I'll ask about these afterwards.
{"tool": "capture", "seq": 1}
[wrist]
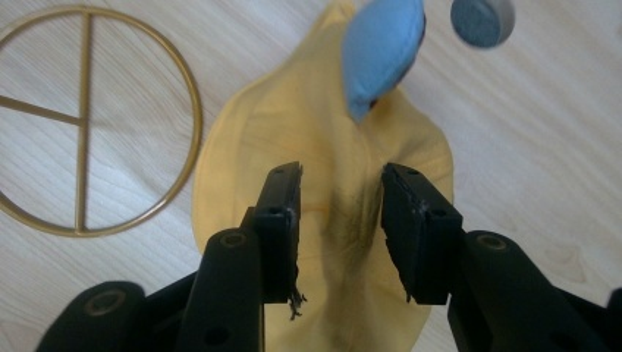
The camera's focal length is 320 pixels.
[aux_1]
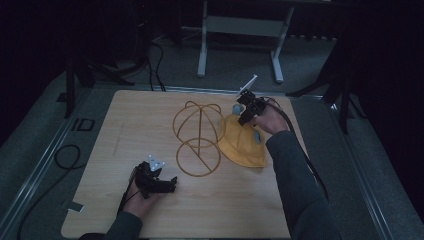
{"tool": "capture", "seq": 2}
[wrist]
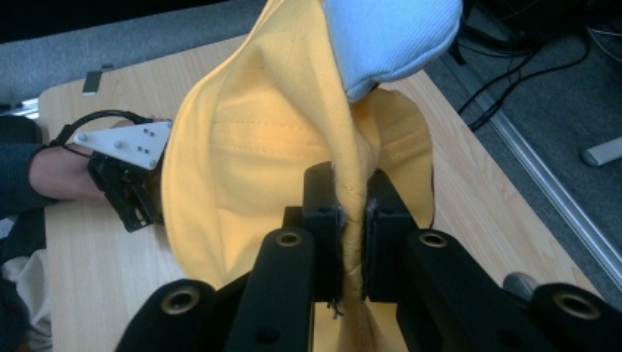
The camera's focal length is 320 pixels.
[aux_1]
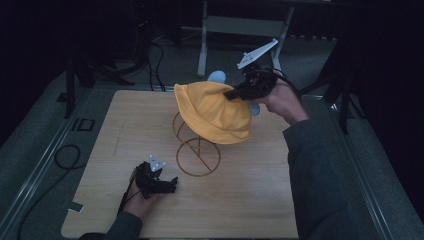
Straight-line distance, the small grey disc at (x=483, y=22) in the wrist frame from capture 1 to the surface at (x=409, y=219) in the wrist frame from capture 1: 23.9 cm.
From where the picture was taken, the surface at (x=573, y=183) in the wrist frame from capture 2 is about 110.9 cm away.
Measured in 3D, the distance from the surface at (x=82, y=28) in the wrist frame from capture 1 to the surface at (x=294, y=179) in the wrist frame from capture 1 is 22.6 cm.
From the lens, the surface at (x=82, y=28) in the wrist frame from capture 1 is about 22.2 cm away.
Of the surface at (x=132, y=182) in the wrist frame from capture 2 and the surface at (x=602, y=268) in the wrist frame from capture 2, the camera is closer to the surface at (x=132, y=182) in the wrist frame from capture 2.
